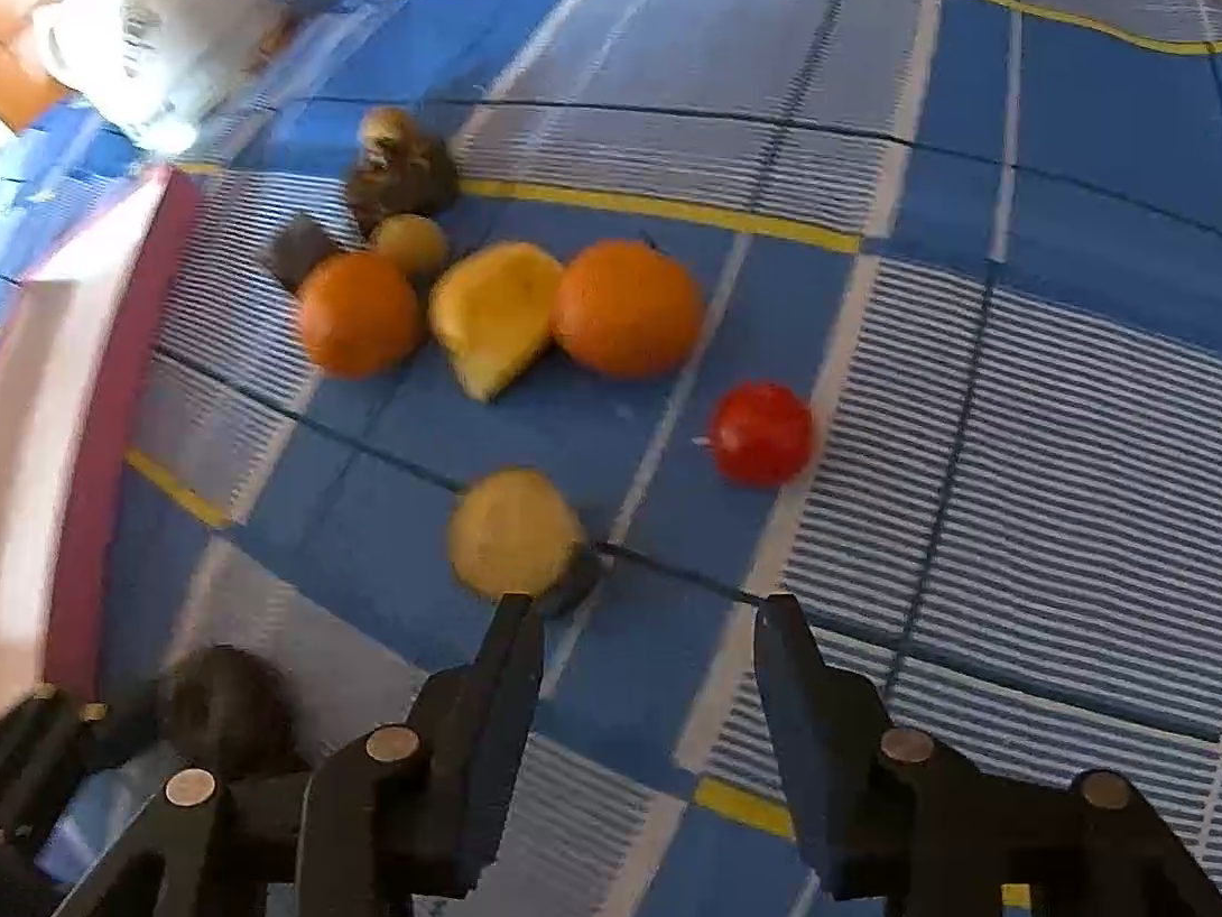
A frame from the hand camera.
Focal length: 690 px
In the real scene, the blue checked cloth at (1111, 342) and the white kettle at (153, 28) are separated by 50.7 centimetres, point to point.
The red tomato at (760, 434) has a width of 2.5 centimetres.
A straight line from the yellow wedge at (497, 316) to the dark round fruit at (228, 706) would be 13.5 centimetres long.
Looking at the red tomato at (760, 434) and the white kettle at (153, 28), what sits nearer the lens is the red tomato.
In this image, the depth of the blue checked cloth at (1111, 342) is roughly 15.8 centimetres.
